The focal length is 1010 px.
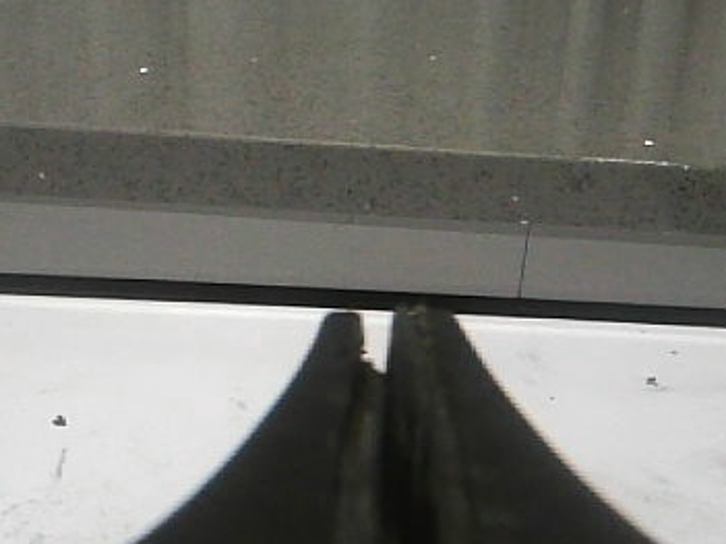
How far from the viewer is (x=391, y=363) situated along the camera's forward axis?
0.12 metres

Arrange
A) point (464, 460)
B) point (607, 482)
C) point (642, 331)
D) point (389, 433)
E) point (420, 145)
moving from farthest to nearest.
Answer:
1. point (642, 331)
2. point (420, 145)
3. point (607, 482)
4. point (389, 433)
5. point (464, 460)

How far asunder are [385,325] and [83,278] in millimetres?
169

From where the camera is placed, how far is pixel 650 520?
421mm

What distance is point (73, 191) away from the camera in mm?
532

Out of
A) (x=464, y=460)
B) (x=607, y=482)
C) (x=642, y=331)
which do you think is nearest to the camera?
(x=464, y=460)

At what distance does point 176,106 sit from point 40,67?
0.11 m

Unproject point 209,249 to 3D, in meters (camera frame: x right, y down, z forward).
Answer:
(-0.083, -0.013, 0.554)

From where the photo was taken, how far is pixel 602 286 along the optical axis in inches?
22.40

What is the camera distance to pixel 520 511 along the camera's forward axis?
0.08m

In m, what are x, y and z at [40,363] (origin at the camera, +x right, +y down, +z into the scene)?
(-0.152, 0.042, 0.496)

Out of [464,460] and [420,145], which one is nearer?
[464,460]

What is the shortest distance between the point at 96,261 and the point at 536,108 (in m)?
0.27

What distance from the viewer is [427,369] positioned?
10.4cm

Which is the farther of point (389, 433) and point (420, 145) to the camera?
point (420, 145)

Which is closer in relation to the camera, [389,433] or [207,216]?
[389,433]

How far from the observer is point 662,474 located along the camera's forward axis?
44.8 cm

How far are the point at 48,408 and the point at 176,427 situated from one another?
0.06 meters

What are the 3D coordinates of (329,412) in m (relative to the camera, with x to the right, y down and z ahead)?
(-0.003, 0.013, 0.098)

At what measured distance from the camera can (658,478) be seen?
44.4cm

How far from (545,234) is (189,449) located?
223 mm

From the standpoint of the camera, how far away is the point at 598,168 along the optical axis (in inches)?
20.64

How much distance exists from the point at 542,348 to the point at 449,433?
0.46 m
